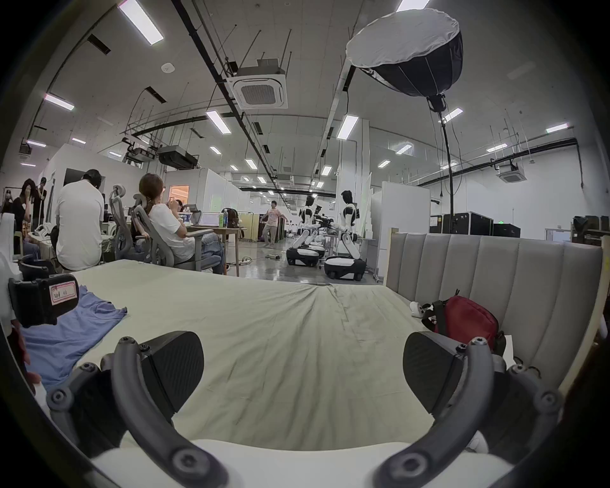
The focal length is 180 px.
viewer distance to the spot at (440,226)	366.3 cm
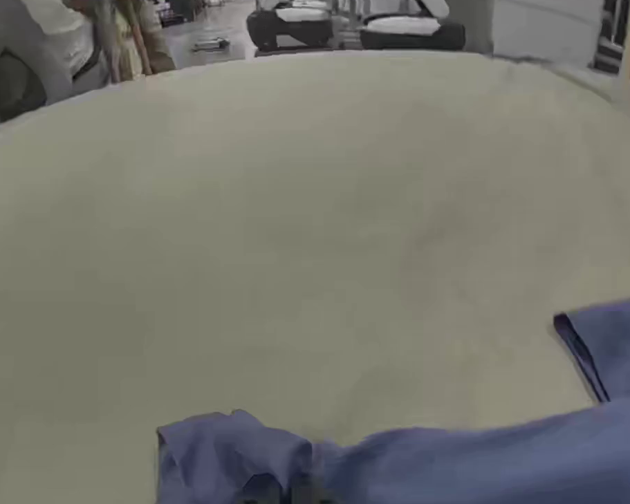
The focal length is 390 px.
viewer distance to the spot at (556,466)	10.2 cm
